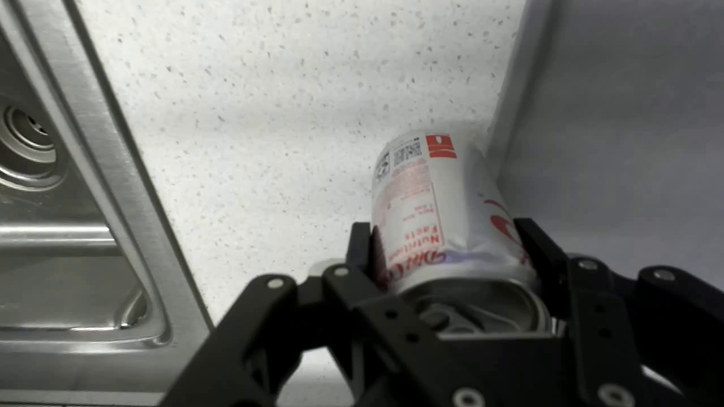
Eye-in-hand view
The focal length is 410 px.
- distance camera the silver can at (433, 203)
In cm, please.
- approx. 14.7 cm
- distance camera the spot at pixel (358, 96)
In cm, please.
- approx. 23.4 cm
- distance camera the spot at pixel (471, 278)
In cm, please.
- approx. 12.6 cm
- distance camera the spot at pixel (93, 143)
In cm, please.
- approx. 25.7 cm
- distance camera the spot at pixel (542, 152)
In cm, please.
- approx. 24.8 cm
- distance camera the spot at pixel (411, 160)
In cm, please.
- approx. 17.6 cm
